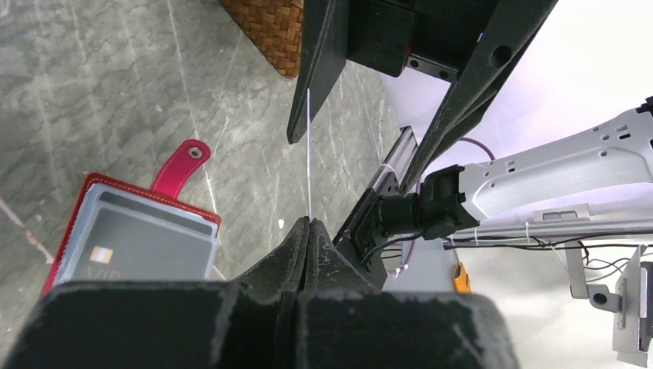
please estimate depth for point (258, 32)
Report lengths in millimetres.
346 millimetres

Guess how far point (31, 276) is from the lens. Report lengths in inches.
7.1 inches

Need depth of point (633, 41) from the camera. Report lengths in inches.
20.1 inches

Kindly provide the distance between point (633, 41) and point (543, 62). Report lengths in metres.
0.116 metres

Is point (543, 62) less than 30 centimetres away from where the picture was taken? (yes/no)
no

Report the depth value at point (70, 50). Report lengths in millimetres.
214 millimetres

